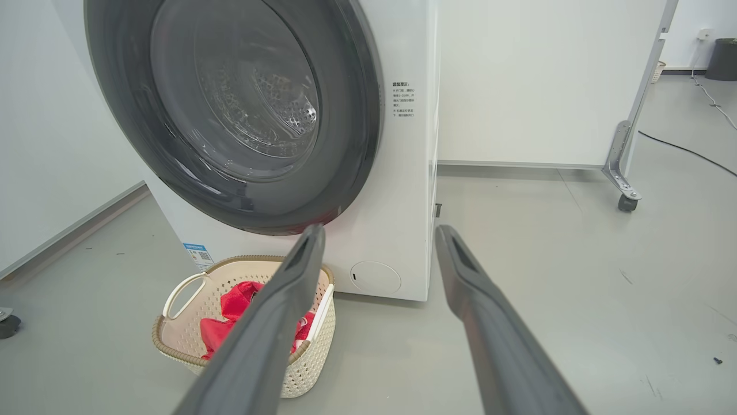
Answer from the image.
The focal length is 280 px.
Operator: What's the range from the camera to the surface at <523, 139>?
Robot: roughly 0.923 m
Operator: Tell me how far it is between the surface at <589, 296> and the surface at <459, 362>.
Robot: roughly 0.331 m
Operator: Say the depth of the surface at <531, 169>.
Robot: roughly 1.065 m
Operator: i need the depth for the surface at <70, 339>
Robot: roughly 0.613 m
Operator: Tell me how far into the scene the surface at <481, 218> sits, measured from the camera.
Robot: roughly 0.847 m
